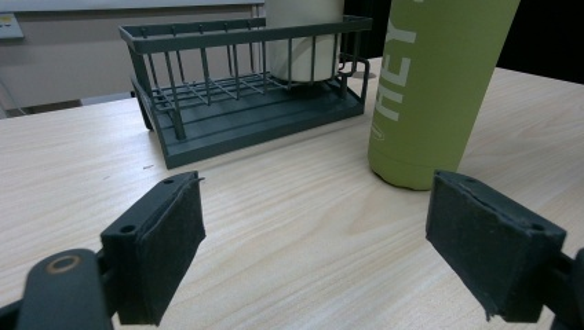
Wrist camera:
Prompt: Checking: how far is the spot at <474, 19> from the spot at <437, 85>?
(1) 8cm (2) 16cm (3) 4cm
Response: 3

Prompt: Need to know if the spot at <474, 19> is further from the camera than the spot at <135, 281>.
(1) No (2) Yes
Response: 2

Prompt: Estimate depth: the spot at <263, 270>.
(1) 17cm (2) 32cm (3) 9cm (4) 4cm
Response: 1

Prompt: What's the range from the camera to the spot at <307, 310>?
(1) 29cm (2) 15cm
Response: 2

